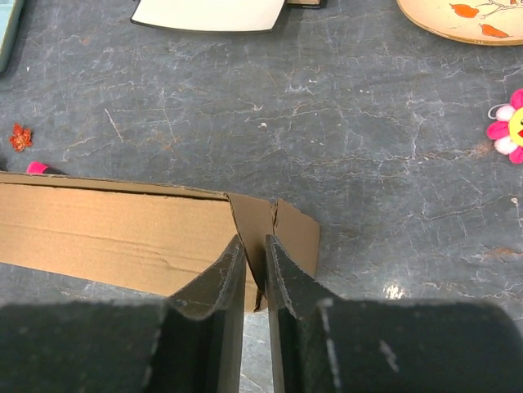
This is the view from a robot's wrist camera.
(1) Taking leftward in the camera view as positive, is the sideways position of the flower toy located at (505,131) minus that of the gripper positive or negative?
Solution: negative
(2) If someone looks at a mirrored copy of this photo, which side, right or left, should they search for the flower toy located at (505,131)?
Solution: left
